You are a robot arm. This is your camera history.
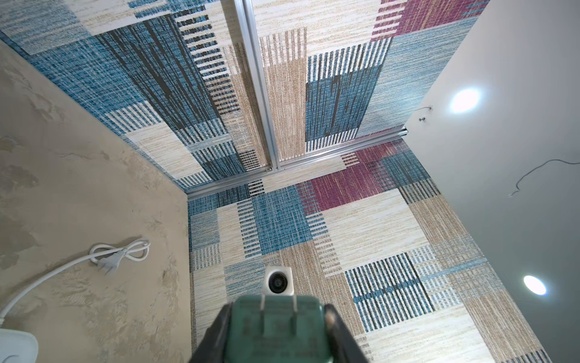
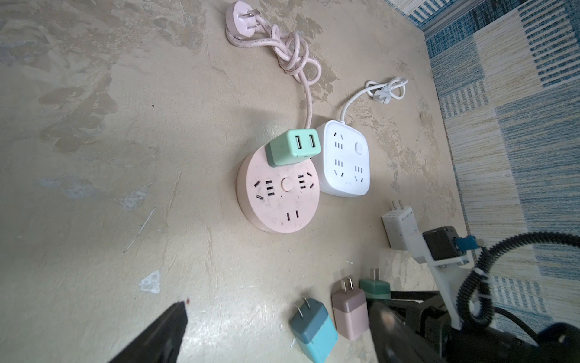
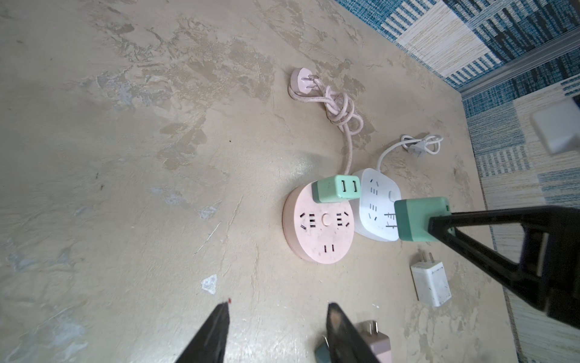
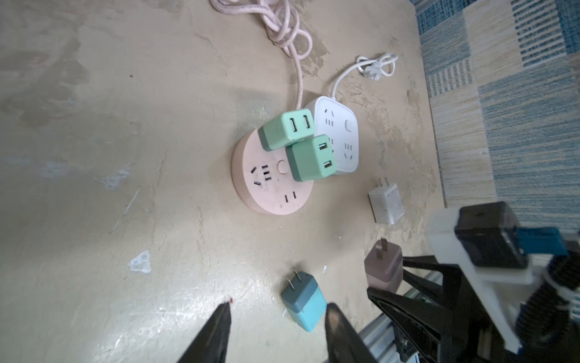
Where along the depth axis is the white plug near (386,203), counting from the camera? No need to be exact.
35 cm

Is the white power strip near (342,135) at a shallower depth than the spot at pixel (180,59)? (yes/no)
No

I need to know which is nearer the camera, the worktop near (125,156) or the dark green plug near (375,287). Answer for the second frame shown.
The worktop

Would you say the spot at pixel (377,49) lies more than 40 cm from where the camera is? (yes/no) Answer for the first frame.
Yes

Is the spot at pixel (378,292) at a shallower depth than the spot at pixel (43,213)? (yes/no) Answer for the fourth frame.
No

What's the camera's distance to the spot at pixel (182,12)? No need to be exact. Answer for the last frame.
22 cm

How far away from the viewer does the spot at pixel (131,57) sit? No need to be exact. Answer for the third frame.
23 cm

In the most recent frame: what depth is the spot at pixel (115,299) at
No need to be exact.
16 cm

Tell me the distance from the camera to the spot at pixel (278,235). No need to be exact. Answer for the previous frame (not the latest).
26 cm

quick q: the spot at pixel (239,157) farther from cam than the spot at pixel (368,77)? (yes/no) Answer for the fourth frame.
No

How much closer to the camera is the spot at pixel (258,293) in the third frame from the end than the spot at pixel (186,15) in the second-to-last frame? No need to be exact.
5 cm

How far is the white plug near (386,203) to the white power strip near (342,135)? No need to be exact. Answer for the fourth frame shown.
15 cm

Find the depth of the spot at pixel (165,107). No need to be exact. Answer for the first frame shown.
51 cm

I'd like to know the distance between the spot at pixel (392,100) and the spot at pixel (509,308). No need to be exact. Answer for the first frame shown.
66 cm

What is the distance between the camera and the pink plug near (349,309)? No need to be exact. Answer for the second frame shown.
25 cm

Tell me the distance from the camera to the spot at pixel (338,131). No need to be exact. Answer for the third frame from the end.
30 cm

